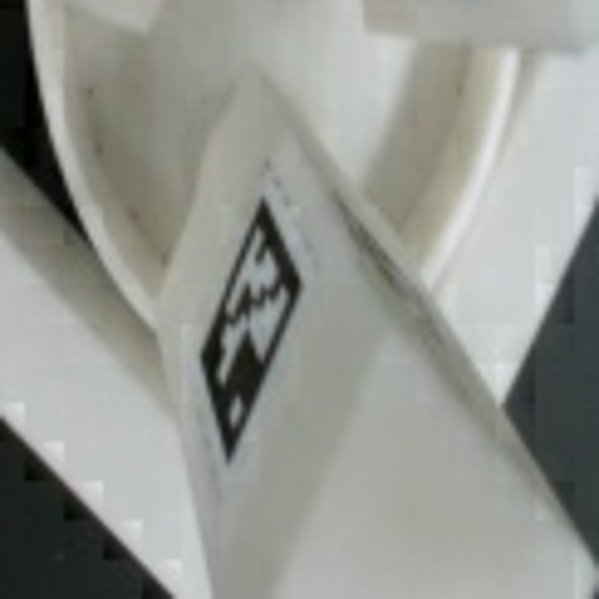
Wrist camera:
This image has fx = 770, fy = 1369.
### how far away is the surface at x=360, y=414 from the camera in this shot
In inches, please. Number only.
3.9

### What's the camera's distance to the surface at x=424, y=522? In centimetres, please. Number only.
10.1

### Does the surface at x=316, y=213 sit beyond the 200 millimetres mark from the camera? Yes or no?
No

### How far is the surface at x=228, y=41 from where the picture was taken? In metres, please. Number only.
0.178

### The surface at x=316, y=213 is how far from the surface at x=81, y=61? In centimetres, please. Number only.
8.1

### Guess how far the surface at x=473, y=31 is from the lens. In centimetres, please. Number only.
12.2

